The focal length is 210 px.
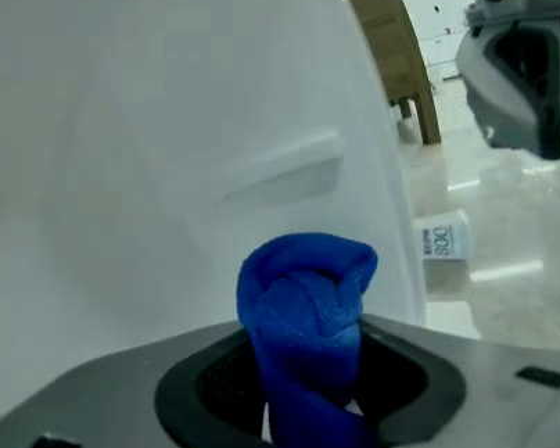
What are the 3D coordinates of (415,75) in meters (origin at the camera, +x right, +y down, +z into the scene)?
(0.443, -0.497, 0.518)

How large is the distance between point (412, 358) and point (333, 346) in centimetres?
2.7

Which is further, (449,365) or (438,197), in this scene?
(438,197)

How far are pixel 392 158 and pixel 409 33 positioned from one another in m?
0.757

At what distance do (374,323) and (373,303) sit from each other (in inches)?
2.64

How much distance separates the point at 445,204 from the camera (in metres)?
0.329

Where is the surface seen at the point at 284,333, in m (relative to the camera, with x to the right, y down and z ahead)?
(0.001, 0.038, 0.068)

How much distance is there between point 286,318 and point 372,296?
3.60 inches

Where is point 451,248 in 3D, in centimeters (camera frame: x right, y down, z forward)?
(21.8, 3.5, 21.7)

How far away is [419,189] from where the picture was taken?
0.415 m

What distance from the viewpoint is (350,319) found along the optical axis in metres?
0.073

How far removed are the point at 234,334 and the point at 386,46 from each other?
32.92 inches

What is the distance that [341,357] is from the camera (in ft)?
0.218

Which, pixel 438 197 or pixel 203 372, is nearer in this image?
pixel 203 372

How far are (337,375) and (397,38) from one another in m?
0.845

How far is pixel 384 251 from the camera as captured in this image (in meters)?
0.118

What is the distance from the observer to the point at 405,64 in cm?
51.0

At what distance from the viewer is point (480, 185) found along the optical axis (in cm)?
31.6

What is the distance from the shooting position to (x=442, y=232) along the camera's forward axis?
217mm

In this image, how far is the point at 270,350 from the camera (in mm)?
69
